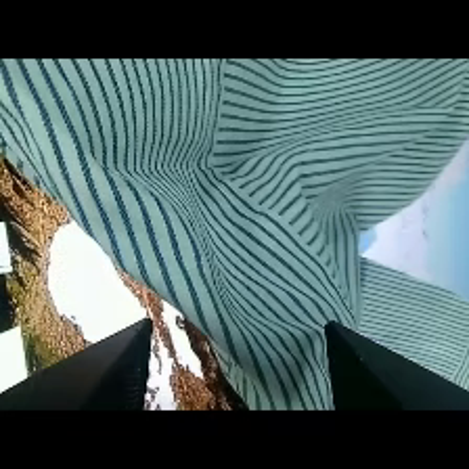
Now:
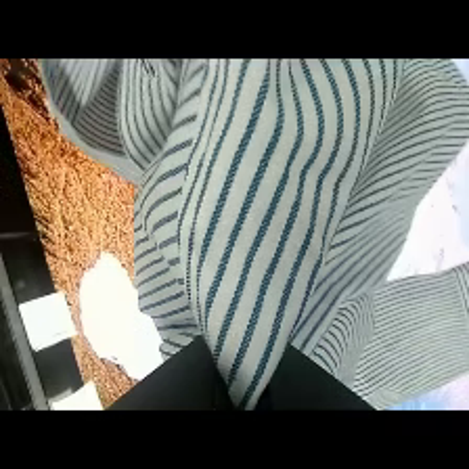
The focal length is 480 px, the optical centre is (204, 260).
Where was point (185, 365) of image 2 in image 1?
on the gripper
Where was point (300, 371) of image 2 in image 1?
on the gripper
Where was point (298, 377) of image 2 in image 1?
on the gripper
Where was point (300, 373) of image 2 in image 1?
on the gripper
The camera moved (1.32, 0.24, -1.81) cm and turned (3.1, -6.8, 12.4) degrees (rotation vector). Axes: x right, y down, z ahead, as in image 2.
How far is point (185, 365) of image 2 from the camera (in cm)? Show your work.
Match in image 1: it moves with the camera, so can't triangulate
Depth ≈ 12.3 cm
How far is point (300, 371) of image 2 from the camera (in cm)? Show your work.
Match in image 1: it moves with the camera, so can't triangulate
Depth ≈ 12.0 cm
